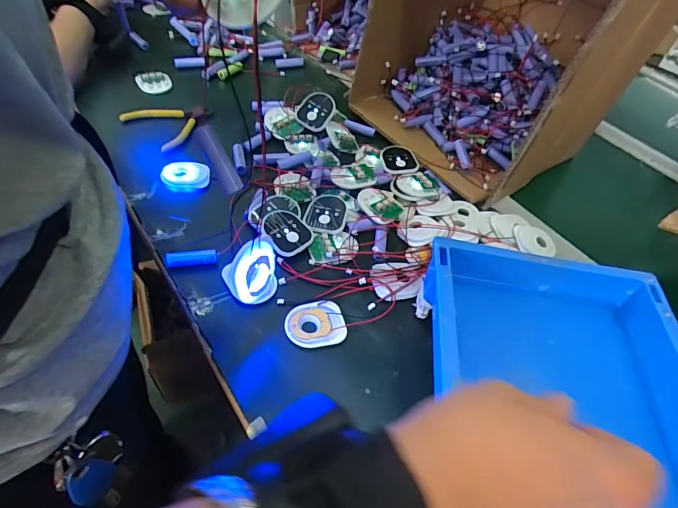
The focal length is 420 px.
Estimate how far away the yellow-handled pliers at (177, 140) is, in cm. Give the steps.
Edges: (118, 117), (210, 114)
True size across the view ≈ 13.0 cm
Size in pixels = √((210 − 118)² + (117 − 114)²) = 92 px
Distance from the camera = focal length × true size / size in pixels = 420 × 13.0 / 92 = 59.3 cm
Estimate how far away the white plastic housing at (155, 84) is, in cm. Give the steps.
Edges: (136, 85), (172, 81)
True size across the view ≈ 5.6 cm
Size in pixels = √((172 − 136)² + (85 − 81)²) = 36 px
Distance from the camera = focal length × true size / size in pixels = 420 × 5.6 / 36 = 65.3 cm
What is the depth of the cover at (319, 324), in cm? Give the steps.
Edges: (283, 326), (347, 327)
True size across the view ≈ 6.1 cm
Size in pixels = √((347 − 283)² + (327 − 326)²) = 64 px
Distance from the camera = focal length × true size / size in pixels = 420 × 6.1 / 64 = 40.0 cm
